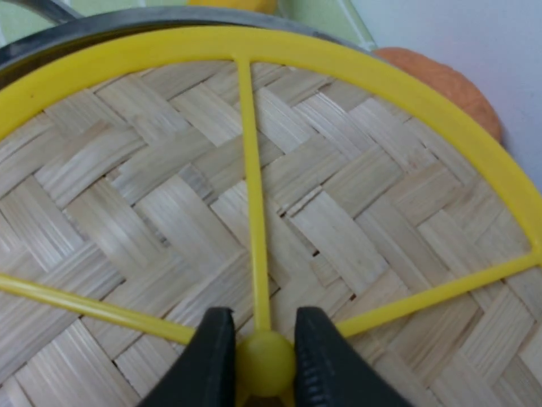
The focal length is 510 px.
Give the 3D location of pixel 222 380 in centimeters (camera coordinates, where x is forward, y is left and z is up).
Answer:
(8.7, 0.8, -3.0)

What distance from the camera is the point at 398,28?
0.302 meters

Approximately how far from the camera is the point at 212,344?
0.095m

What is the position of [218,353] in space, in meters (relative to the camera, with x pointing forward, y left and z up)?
(0.092, 0.010, -0.027)

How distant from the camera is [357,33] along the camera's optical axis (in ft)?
1.101

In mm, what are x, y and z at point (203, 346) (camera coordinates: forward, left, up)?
(94, 13, -27)

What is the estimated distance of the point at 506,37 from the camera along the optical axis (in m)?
0.238

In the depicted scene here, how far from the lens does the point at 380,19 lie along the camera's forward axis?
31.6cm

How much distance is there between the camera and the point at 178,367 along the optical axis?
0.286 ft

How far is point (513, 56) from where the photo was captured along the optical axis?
0.778 feet

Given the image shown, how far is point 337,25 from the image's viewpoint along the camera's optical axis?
33.8cm

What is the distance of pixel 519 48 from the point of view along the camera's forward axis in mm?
234
